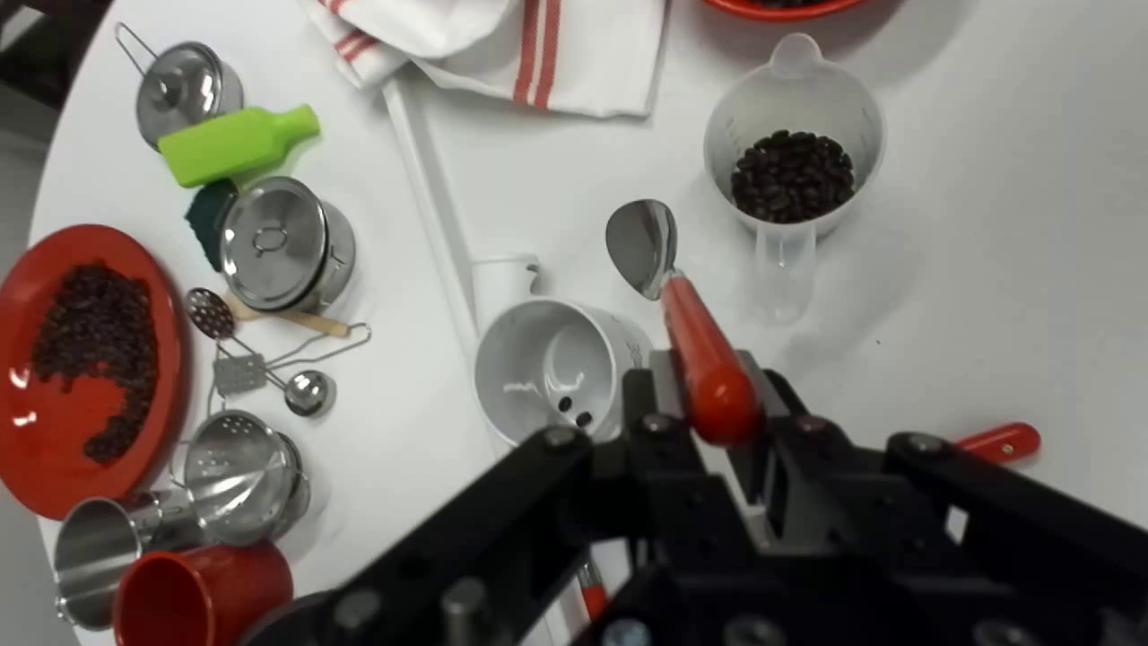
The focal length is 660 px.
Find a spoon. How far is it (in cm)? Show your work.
Position in the image: (308, 393)
Edges: (284, 393), (334, 393)
Apparent span = 334 - 284 = 50 px
Physical span ≈ 3.8 cm
Distance = focal length × physical span / apparent span = 660 × 3.8 / 50 = 50.2 cm
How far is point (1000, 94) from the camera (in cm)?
37.1
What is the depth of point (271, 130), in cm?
51.3
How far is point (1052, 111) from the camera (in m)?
0.36
